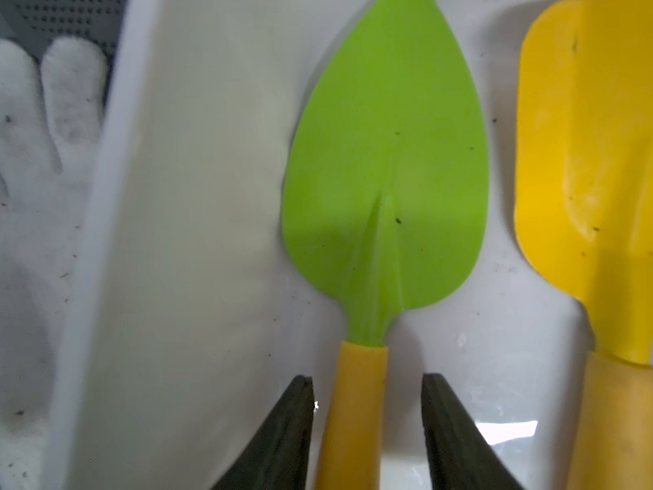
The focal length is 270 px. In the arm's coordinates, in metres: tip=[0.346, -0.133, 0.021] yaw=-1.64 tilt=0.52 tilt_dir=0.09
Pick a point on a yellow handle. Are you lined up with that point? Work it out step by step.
Yellow handle: pixel (349, 462)
Where the gripper would land: (362, 391)
Offset right in the picture ≈ -0.003 m
Offset up in the picture ≈ -0.012 m
Picture right, in the arm's axes = (cos(yaw), sin(yaw)) = (cos(-1.64), sin(-1.64)) = (-0.069, -0.998)
Picture up, in the arm's axes = (-sin(yaw), cos(yaw)) = (0.998, -0.069)
Move = offset right × picture right + offset up × picture up = -0.003 × (-0.069, -0.998) + (-0.012) × (0.998, -0.069) = (-0.012, 0.004) m
New position = tip + move = (0.346, -0.133) + (-0.012, 0.004) = (0.334, -0.129) m
Distance to move = √((-0.012)² + 0.004²) = 0.013 m
Lined up (within 0.02 m)? 0.013 < 0.02, so yes
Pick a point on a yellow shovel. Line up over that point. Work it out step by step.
Yellow shovel: pixel (632, 218)
Where the gripper would land: (362, 391)
Offset right in the picture ≈ 0.085 m
Offset up in the picture ≈ 0.055 m
Picture right, in the arm's axes = (cos(yaw), sin(yaw)) = (cos(-1.64), sin(-1.64)) = (-0.069, -0.998)
Picture up, in the arm's axes = (-sin(yaw), cos(yaw)) = (0.998, -0.069)
Move = offset right × picture right + offset up × picture up = 0.085 × (-0.069, -0.998) + 0.055 × (0.998, -0.069) = (0.049, -0.089) m
New position = tip + move = (0.346, -0.133) + (0.049, -0.089) = (0.395, -0.222) m
Distance to move = √(0.049² + (-0.089)²) = 0.102 m
Lined up already (within 0.02 m)? 0.102 ≥ 0.02, so no
